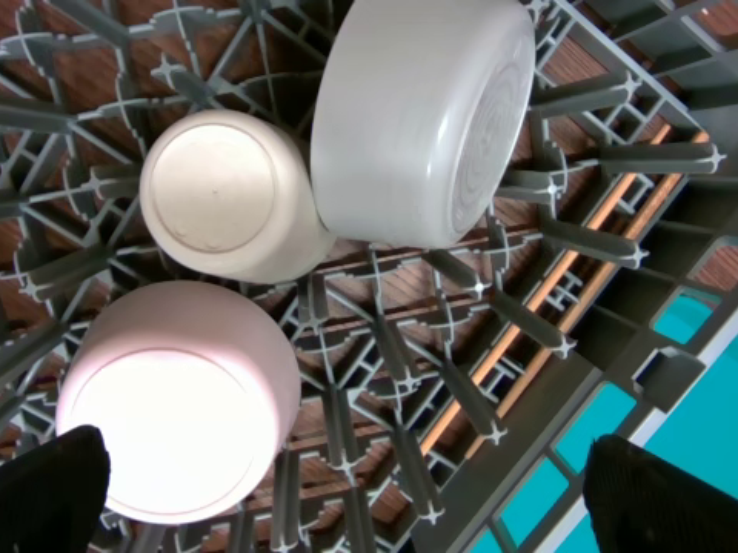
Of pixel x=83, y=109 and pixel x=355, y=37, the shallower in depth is pixel x=355, y=37.
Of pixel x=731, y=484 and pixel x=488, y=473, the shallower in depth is pixel x=488, y=473.
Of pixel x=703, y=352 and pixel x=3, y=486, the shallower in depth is pixel x=3, y=486.
